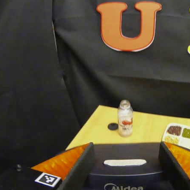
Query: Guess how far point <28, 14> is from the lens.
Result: Around 508 mm.
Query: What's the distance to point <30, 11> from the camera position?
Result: Around 504 mm.
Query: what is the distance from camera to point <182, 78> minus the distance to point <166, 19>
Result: Around 101 mm.
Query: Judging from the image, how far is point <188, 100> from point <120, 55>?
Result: Around 459 mm.
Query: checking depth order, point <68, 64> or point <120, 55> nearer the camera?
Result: Point <120, 55>.
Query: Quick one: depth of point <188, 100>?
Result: Around 607 mm.
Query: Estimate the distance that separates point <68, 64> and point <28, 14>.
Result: Around 409 mm.
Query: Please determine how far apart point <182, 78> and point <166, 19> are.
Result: Around 343 mm.
